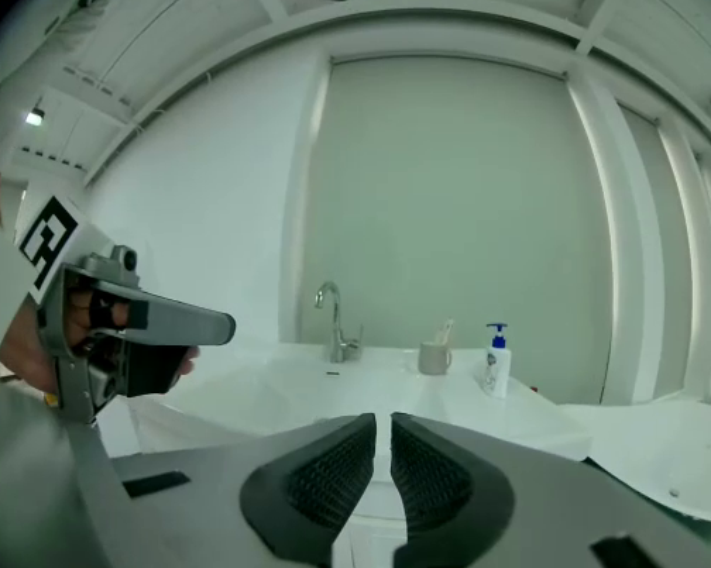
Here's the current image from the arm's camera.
depth reading for the counter at pixel x=399, y=381 (m): 0.566
measured distance the faucet at pixel x=335, y=319 to pixel x=346, y=305 (m): 0.217
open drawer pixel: Not visible
